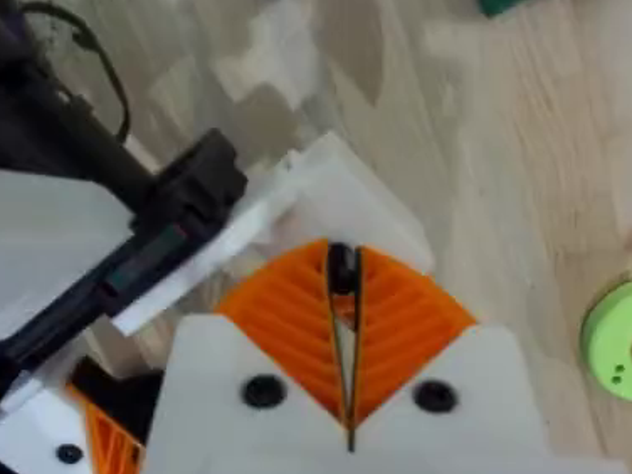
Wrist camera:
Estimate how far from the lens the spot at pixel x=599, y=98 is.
Maybe 34.8 centimetres.

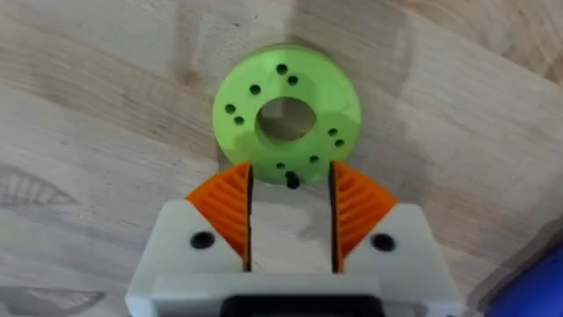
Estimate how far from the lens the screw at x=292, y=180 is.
Maybe 20.9 centimetres.

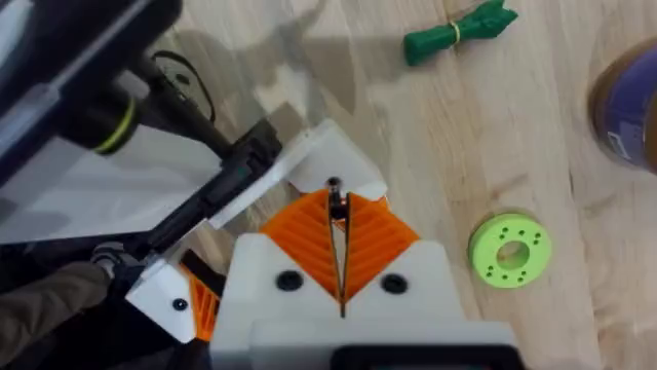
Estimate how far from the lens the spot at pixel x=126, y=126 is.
Maybe 10.5 centimetres.

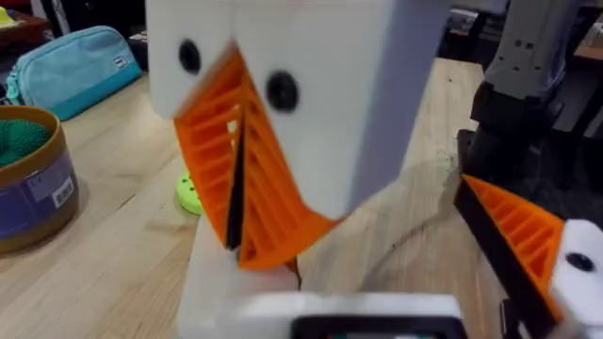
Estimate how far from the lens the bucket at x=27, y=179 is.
Maybe 30.3 centimetres.

